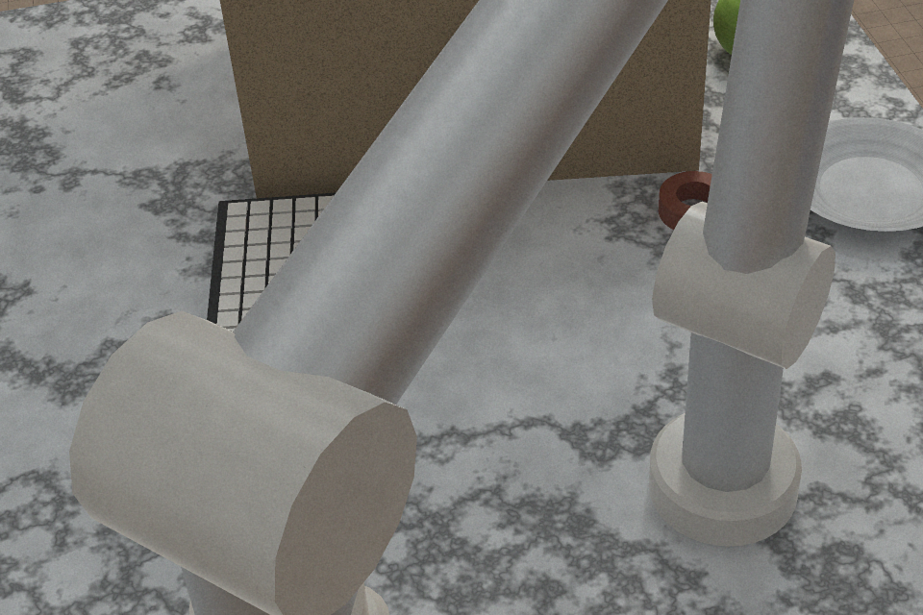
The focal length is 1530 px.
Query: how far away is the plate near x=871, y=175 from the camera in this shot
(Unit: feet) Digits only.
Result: 4.2
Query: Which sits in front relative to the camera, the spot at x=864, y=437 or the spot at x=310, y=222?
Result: spot at x=864, y=437
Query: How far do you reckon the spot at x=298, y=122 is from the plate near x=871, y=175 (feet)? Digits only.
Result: 1.6
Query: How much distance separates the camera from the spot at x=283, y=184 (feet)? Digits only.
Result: 4.3
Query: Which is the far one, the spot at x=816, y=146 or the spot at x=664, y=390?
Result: spot at x=664, y=390
